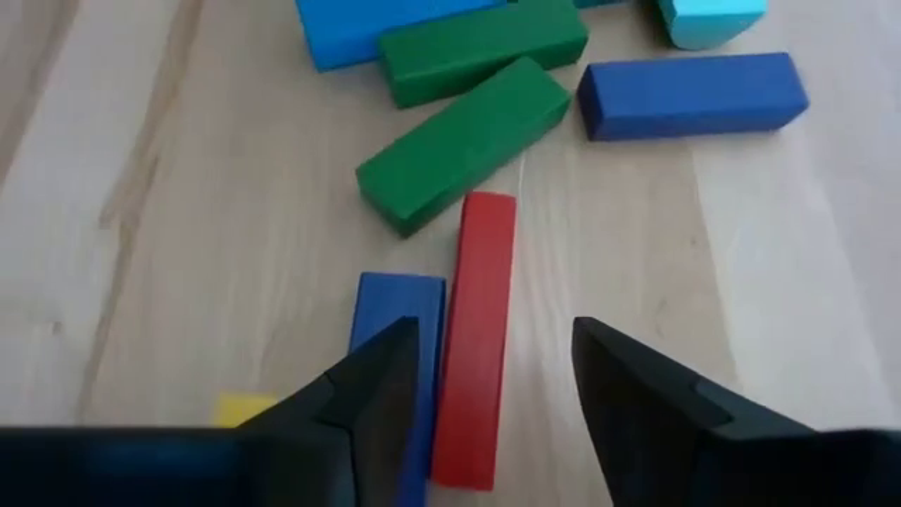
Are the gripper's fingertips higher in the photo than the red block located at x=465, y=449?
Yes
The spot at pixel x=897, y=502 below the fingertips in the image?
Yes
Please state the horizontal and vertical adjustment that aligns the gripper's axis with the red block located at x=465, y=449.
Left by 0.8 cm; down by 2.3 cm
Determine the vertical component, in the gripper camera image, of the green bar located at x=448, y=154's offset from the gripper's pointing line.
Up by 3.5 cm
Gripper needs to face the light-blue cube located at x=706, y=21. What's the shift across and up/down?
Right by 8.3 cm; up by 7.9 cm
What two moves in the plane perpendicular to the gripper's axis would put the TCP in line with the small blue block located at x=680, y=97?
Right by 6.7 cm; up by 5.2 cm
